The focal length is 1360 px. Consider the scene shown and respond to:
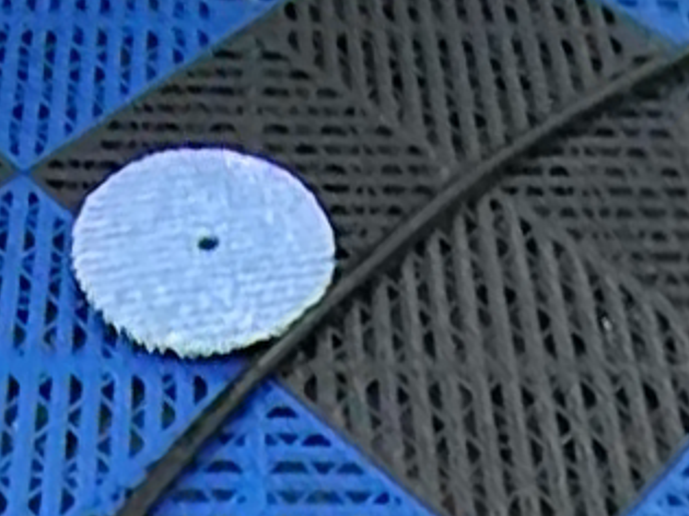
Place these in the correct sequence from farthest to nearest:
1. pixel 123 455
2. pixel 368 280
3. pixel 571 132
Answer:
pixel 571 132 → pixel 368 280 → pixel 123 455

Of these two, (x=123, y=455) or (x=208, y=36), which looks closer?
(x=123, y=455)

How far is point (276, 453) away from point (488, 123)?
0.931 feet

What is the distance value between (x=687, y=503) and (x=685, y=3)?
0.407m

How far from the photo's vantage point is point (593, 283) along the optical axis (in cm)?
82.1

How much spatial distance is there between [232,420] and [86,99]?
0.884 ft

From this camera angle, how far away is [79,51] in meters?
0.911

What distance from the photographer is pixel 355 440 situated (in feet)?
2.432

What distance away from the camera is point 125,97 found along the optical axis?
0.887 meters

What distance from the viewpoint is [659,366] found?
0.786 meters

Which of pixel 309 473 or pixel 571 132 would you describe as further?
pixel 571 132

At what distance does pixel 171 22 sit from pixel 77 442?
338 millimetres

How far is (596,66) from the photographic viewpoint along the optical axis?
935 mm

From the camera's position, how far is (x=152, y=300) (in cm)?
75.4

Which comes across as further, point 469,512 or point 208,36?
point 208,36

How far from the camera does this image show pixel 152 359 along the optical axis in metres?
0.743

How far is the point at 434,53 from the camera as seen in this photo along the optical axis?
0.936 m

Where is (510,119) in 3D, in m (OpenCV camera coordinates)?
(0.107, -0.090, 0.894)

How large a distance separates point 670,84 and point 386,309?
0.276 meters

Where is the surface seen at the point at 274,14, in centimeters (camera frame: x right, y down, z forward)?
(-4.8, -16.8, 93.3)

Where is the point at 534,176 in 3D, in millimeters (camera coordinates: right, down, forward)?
(119, -52, 868)

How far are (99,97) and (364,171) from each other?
183 millimetres

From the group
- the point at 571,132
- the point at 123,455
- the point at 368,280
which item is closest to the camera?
the point at 123,455
